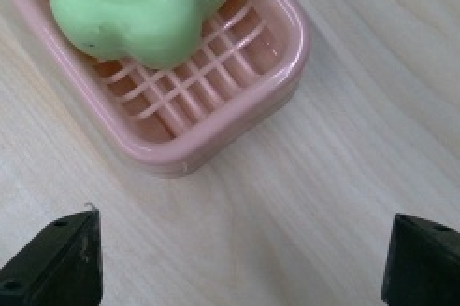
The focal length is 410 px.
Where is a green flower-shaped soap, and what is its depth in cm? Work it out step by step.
Pixel: (135, 19)
Edge pixels: (58, 25), (201, 25)
Apparent span = 201 - 58 = 143 px
Real span ≈ 4.9 cm
Distance = focal length * real span / apparent span = 410 * 4.9 / 143 = 14.0 cm
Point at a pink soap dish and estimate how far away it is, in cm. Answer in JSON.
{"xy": [172, 114], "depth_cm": 16.6}
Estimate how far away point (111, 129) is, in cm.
15.0
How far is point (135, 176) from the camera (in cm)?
18.2
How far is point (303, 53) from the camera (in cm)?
14.7
